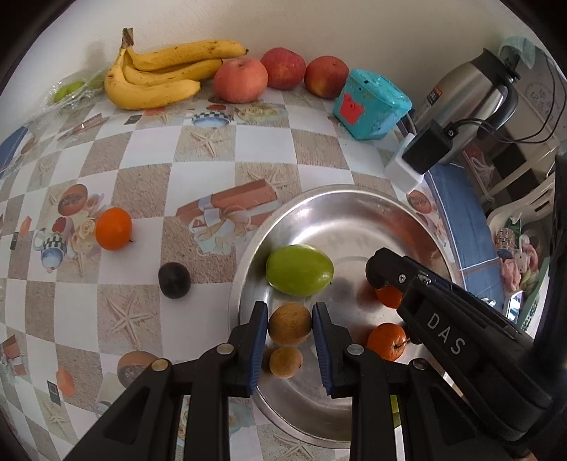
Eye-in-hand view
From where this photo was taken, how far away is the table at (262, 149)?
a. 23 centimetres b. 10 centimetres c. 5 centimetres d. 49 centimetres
a.
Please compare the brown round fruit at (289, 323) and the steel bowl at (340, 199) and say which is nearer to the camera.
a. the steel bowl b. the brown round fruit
b.
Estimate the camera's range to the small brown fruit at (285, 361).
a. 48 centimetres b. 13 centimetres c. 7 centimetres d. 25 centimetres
b.
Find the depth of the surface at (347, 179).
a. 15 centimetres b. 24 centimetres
b.
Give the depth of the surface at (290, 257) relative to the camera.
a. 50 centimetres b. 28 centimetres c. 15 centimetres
c.
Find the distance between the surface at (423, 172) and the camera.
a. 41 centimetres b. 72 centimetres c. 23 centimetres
c.
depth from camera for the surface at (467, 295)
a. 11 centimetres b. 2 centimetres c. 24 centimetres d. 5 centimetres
a.
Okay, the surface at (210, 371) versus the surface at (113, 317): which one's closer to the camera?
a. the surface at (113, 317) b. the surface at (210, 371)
b.
